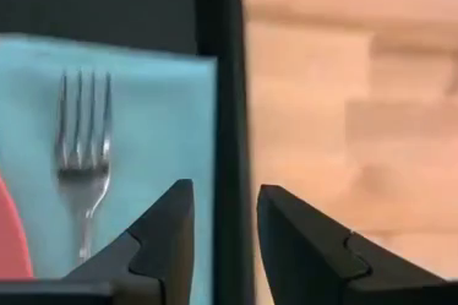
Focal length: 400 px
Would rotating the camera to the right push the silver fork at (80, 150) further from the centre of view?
Yes.

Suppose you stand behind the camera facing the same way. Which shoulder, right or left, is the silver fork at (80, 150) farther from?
Right.

